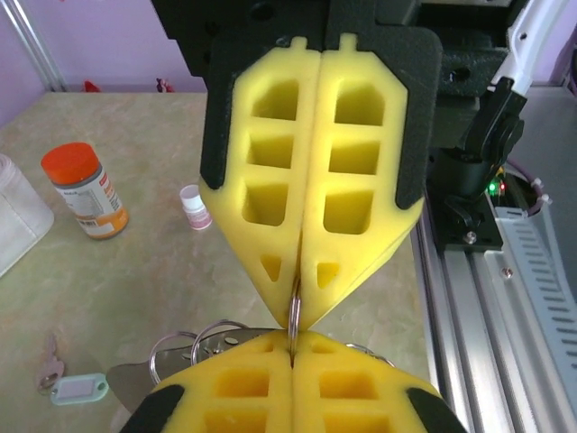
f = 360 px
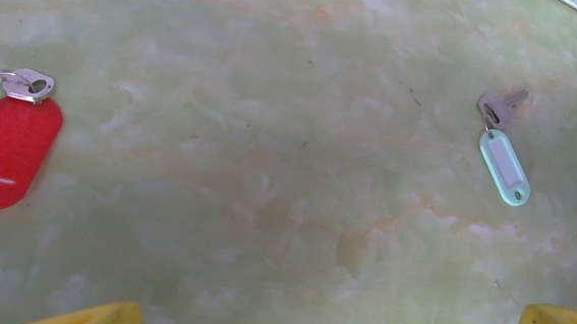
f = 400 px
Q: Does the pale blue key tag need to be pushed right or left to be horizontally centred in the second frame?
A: left
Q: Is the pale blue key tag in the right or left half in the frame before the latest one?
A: left
